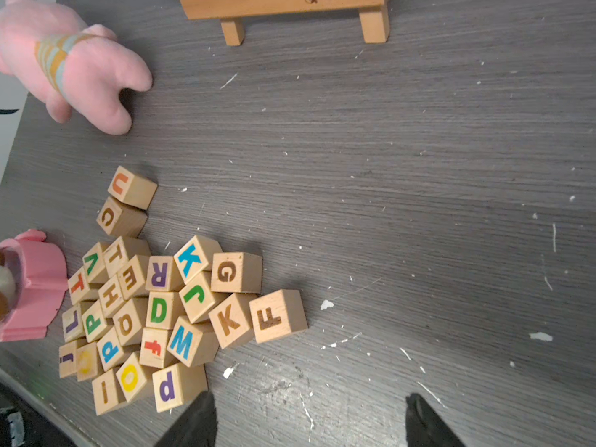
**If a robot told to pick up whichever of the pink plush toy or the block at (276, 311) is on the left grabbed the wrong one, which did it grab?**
the block

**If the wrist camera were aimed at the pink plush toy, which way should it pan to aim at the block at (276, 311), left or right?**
right

